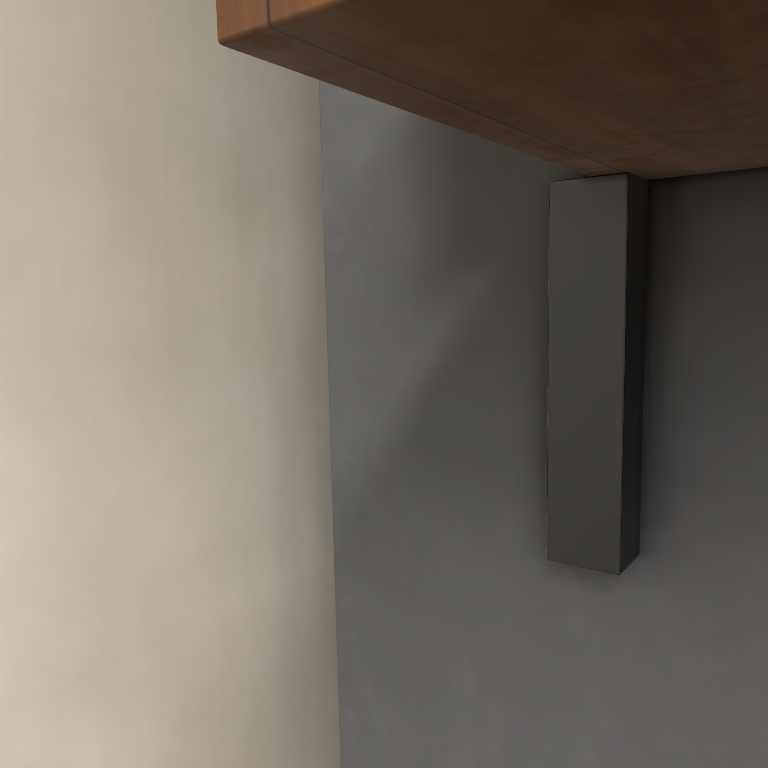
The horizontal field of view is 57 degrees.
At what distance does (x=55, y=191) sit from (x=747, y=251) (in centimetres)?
63.1

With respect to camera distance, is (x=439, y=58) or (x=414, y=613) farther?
(x=414, y=613)

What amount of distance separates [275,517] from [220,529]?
100 millimetres

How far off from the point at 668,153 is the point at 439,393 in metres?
0.306

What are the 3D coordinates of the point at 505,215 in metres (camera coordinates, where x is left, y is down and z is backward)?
(-0.106, -0.147, -0.609)

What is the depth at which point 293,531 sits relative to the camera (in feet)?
3.333

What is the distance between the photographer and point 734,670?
54.1 cm

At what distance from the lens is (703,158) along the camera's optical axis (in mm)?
455

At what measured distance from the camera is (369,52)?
24.4 cm

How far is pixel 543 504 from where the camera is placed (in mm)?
619

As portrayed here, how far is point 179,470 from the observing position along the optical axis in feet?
2.774

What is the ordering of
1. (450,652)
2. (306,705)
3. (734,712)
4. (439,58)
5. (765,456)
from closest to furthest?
1. (439,58)
2. (765,456)
3. (734,712)
4. (450,652)
5. (306,705)

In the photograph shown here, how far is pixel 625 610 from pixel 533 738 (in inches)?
6.59

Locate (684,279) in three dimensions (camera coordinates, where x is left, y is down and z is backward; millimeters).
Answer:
(-227, -79, -530)

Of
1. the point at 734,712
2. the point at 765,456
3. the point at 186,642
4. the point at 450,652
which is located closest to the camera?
the point at 765,456

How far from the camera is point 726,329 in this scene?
0.517m

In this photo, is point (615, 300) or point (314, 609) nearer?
point (615, 300)

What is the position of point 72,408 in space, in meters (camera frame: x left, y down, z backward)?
(0.325, 0.026, -0.730)

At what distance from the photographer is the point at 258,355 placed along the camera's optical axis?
0.940 meters

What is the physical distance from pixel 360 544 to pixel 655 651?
30.7cm

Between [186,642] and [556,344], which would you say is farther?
[186,642]

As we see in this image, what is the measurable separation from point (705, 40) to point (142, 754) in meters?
0.897

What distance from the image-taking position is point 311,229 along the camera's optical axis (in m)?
1.011
